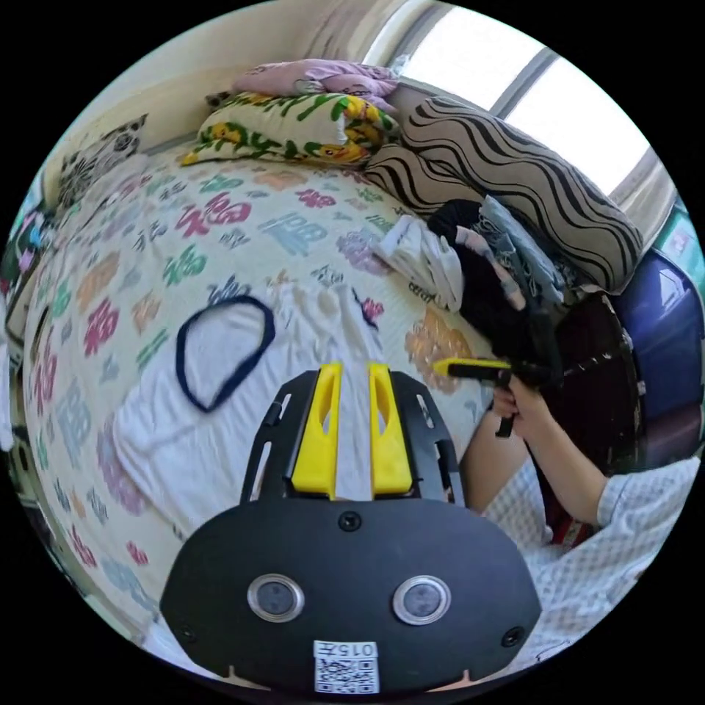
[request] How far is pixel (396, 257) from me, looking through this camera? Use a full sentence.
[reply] Relative to the camera, pixel (396, 257) sits at a depth of 0.525 metres.
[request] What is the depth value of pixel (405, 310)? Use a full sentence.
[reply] The distance from the camera to pixel (405, 310) is 0.514 metres.
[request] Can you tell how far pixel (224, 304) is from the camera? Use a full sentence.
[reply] The camera depth at pixel (224, 304) is 0.373 metres.
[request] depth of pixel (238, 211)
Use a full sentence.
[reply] Seen from the camera, pixel (238, 211) lies at a depth of 0.477 metres.
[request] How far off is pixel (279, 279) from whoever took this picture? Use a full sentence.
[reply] Pixel (279, 279) has a depth from the camera of 0.432 metres.
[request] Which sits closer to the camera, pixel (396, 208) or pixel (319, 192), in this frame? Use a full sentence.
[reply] In the comparison between pixel (396, 208) and pixel (319, 192), the closer to the camera is pixel (319, 192).
